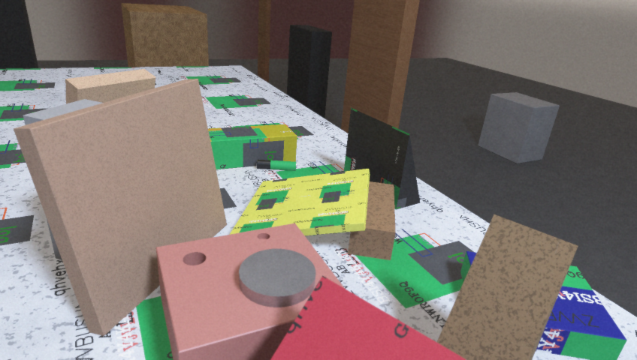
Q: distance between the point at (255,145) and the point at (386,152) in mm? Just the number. 149
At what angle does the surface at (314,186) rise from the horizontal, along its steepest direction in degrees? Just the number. 15
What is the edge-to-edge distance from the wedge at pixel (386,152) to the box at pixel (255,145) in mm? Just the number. 61
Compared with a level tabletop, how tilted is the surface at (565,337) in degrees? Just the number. 90
